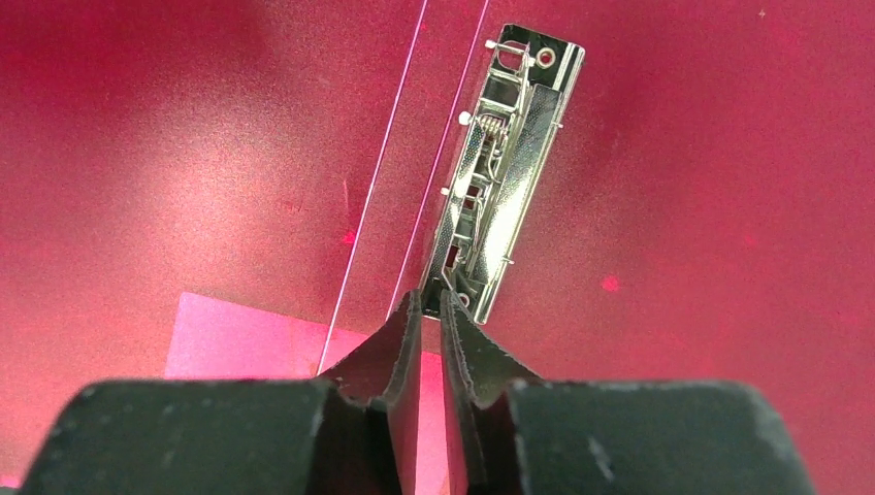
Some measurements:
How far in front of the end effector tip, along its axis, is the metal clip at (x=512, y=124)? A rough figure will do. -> 4 cm.
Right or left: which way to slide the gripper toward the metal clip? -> Right.
